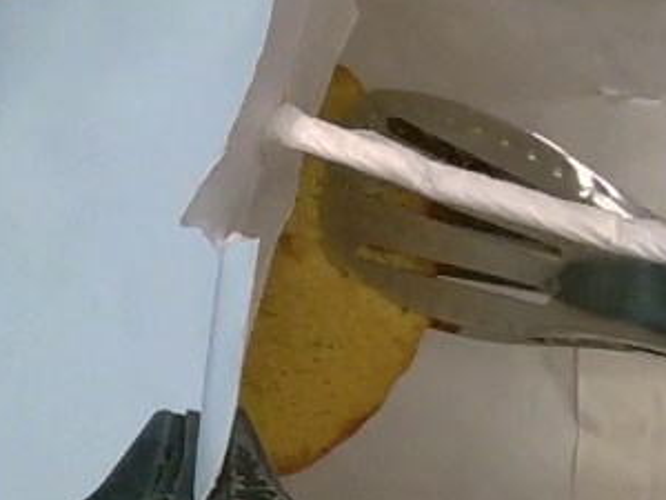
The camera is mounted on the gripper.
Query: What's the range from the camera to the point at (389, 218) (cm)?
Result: About 20.2 centimetres.
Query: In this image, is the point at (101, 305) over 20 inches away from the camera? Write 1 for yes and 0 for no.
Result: 0
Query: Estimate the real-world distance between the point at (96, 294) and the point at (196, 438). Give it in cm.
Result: About 7.5 centimetres, straight-line.
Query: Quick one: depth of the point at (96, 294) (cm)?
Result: Approximately 19.2 centimetres.
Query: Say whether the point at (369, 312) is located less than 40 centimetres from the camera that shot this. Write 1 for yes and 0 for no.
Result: 1
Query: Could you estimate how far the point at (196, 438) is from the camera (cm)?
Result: Roughly 12.5 centimetres from the viewpoint.
